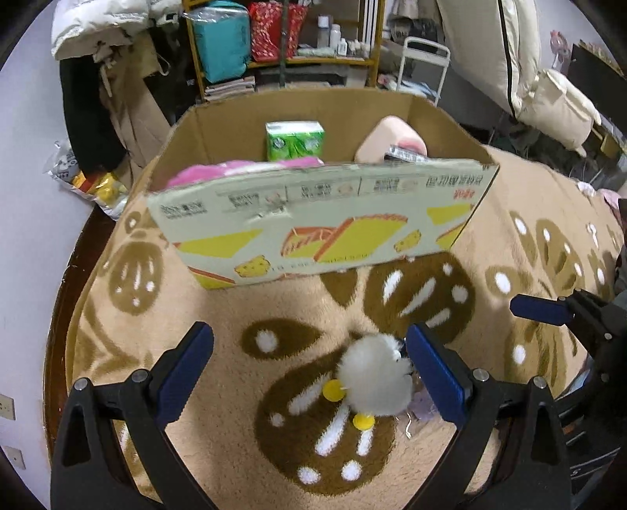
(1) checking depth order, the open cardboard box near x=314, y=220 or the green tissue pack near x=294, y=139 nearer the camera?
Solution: In this photo, of the open cardboard box near x=314, y=220 and the green tissue pack near x=294, y=139, the one closer to the camera is the open cardboard box.
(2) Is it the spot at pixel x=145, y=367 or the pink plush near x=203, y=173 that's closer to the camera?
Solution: Looking at the spot at pixel x=145, y=367 and the pink plush near x=203, y=173, what sits nearer the lens is the pink plush near x=203, y=173.
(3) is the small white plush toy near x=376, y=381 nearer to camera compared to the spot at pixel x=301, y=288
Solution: yes
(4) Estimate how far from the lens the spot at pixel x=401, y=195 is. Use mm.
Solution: Along the camera's viewing axis, the spot at pixel x=401, y=195 is 138 millimetres out.
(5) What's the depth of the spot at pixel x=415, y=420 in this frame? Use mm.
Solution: In camera coordinates, the spot at pixel x=415, y=420 has a depth of 146 millimetres.
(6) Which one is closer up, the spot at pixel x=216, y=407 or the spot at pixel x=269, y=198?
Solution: Out of the spot at pixel x=216, y=407 and the spot at pixel x=269, y=198, closest to the camera is the spot at pixel x=269, y=198.
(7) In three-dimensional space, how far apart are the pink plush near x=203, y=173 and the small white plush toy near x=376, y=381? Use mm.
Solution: Measured point to point, the pink plush near x=203, y=173 and the small white plush toy near x=376, y=381 are 164 millimetres apart.
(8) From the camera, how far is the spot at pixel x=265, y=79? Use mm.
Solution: From the lens, the spot at pixel x=265, y=79 is about 743 millimetres away.
